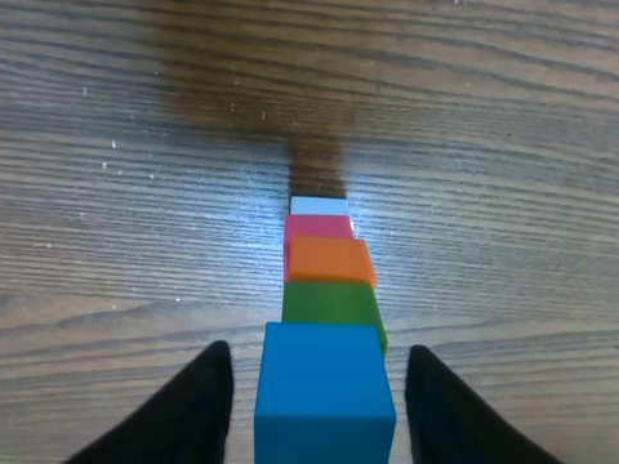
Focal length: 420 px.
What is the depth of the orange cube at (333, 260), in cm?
12.4
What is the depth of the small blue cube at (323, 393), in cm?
8.0
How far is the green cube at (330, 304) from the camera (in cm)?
11.5
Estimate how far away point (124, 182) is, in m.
0.19
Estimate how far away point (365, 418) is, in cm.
7.5
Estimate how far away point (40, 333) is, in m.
0.22
